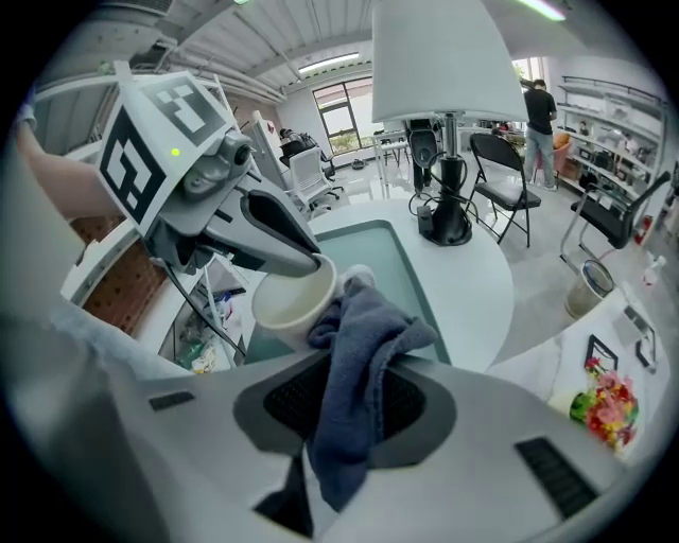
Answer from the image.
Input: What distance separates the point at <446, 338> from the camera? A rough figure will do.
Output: 15 cm
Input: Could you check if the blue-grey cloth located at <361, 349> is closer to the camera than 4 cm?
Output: No
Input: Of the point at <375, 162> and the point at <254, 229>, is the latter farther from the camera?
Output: No
